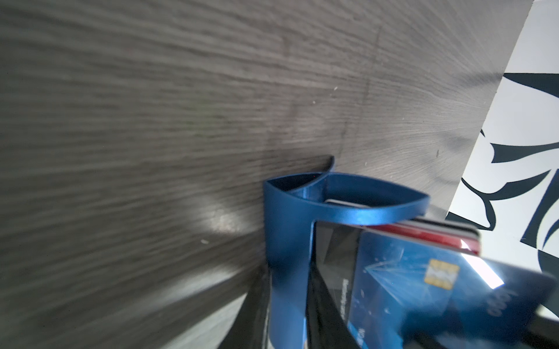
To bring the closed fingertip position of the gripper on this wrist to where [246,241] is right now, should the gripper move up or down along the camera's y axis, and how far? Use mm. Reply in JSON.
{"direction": "up", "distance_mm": 21}

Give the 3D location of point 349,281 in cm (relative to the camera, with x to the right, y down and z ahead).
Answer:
(2.6, 4.3, 7.9)

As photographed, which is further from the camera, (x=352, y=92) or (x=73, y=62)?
(x=352, y=92)

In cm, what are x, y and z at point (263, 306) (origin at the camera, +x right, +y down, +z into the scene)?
(-0.8, 4.6, 7.0)

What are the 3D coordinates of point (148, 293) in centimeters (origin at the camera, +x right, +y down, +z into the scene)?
(-4.4, 3.8, 6.4)

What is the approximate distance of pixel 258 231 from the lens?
8.7 centimetres

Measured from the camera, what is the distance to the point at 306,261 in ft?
0.252

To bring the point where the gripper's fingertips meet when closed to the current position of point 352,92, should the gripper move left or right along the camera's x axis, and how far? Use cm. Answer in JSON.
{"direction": "right", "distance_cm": 3.4}

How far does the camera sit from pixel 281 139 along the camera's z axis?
0.257 feet

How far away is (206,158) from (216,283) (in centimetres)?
5.2

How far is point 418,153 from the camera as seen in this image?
0.196 meters

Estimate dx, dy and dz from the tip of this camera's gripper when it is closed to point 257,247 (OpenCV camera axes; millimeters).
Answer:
(-11, -17, -4)

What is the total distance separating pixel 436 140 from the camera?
227mm

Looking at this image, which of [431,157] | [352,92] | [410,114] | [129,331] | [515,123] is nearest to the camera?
[129,331]

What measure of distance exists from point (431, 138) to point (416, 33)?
0.127 m

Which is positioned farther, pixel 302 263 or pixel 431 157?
pixel 431 157

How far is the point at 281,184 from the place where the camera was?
8.4 centimetres

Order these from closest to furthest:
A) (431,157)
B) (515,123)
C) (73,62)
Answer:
(73,62) → (431,157) → (515,123)

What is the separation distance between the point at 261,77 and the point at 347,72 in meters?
0.046

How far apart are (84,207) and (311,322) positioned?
78 mm

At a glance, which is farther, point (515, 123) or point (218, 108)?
point (515, 123)

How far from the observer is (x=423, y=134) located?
18.8cm

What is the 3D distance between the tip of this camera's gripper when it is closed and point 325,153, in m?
0.062

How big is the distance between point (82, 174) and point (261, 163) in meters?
0.049

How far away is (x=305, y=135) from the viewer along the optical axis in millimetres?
86

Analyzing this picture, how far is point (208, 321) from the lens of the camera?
3.33 inches

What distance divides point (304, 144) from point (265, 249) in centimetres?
5.0
